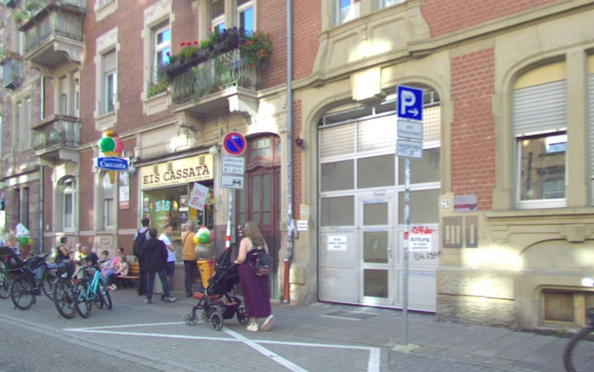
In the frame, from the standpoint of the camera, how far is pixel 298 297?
10108 mm

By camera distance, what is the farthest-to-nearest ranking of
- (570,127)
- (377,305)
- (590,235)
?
(377,305)
(570,127)
(590,235)

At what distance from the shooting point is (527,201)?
7.37 meters

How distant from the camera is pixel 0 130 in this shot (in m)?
24.6

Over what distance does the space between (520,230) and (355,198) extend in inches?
191

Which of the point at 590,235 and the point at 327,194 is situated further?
the point at 327,194

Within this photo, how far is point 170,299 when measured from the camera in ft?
37.3

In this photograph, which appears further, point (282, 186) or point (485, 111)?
point (282, 186)

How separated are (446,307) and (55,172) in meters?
16.6

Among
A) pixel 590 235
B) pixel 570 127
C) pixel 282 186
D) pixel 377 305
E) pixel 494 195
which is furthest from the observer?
pixel 282 186

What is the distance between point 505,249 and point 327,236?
3.74m

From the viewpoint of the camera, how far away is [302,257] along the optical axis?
33.8ft

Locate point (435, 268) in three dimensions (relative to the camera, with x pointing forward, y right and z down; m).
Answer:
(8.37, 2.33, 1.34)

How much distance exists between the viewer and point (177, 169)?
13.8 m

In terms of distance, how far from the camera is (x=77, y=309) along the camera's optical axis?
9.25 m

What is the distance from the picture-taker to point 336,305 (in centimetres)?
979

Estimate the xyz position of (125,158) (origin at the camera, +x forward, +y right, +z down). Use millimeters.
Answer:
(15890, -5138, -758)

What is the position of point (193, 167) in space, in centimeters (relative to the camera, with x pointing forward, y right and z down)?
(1320, -258, -43)

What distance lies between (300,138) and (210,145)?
127 inches

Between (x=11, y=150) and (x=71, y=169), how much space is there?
6.08 m

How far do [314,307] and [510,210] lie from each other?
13.8 ft

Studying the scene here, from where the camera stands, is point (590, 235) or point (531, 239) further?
point (531, 239)

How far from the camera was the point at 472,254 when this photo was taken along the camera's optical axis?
25.2ft
